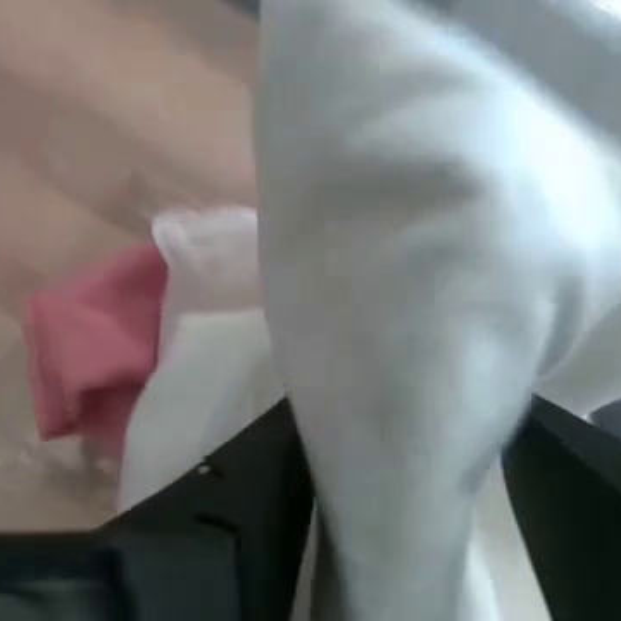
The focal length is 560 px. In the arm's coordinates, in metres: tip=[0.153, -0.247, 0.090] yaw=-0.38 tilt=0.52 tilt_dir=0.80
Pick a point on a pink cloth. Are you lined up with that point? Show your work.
Pink cloth: at (83, 354)
Going straight down, the gripper lands at: (417, 407)
Gap right in the image ≈ -0.079 m
Gap up in the image ≈ 0.012 m
Image right, in the arm's axes = (cos(yaw), sin(yaw)) = (cos(-0.38), sin(-0.38)) = (0.929, -0.371)
Image up, in the arm's axes = (-sin(yaw), cos(yaw)) = (0.371, 0.929)
Move = gap right × image right + gap up × image up = -0.079 × (0.929, -0.371) + 0.012 × (0.371, 0.929) = (-0.069, 0.040) m
New position = tip + move = (0.153, -0.247) + (-0.069, 0.040) = (0.084, -0.207) m
Length of the move = √((-0.069)² + 0.040²) = 0.080 m
Lined up (within 0.02 m)? 0.080 ≥ 0.02, so no
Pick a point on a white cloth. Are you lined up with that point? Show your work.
White cloth: at (456, 344)
Going straight down, the gripper lands at: (417, 407)
Gap right in the image ≈ -0.005 m (measured in the arm's xy plane; from this camera angle, the point appears right of the landing spot)
Gap up in the image ≈ 0.010 m
Image right, in the arm's axes = (cos(yaw), sin(yaw)) = (cos(-0.38), sin(-0.38)) = (0.929, -0.371)
Image up, in the arm's axes = (-sin(yaw), cos(yaw)) = (0.371, 0.929)
Move = gap right × image right + gap up × image up = -0.005 × (0.929, -0.371) + 0.010 × (0.371, 0.929) = (-0.001, 0.011) m
New position = tip + move = (0.153, -0.247) + (-0.001, 0.011) = (0.152, -0.236) m
Length of the move = √((-0.001)² + 0.011²) = 0.011 m
Lined up (within 0.02 m)? 0.011 < 0.02, so yes
